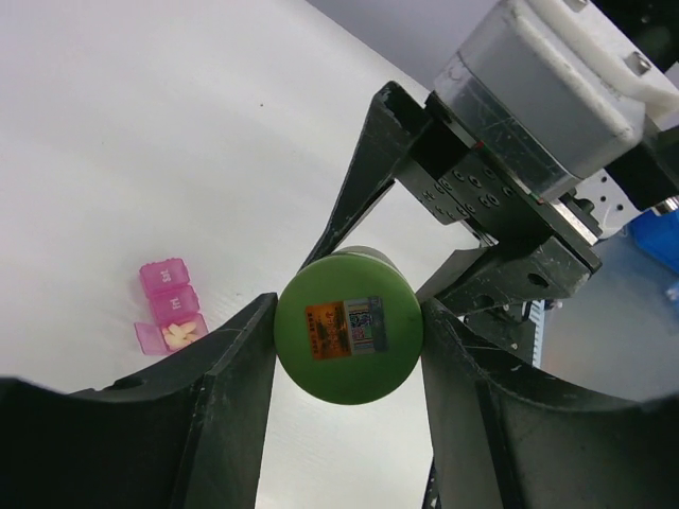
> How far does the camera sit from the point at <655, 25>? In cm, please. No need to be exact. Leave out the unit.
15
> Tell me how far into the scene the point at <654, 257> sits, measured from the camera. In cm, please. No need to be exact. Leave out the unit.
81
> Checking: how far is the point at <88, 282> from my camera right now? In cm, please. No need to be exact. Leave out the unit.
37
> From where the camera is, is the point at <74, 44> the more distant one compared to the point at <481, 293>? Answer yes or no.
Yes
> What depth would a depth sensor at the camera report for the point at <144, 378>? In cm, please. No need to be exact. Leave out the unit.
8
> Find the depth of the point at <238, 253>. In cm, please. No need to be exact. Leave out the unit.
44
